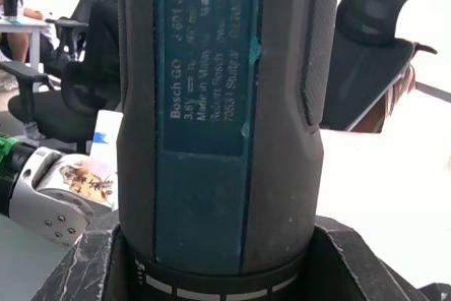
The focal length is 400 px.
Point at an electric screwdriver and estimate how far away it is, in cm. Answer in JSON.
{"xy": [227, 15], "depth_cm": 5.8}
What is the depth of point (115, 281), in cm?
6.9
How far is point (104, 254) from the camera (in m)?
0.07
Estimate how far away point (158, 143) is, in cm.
6.5
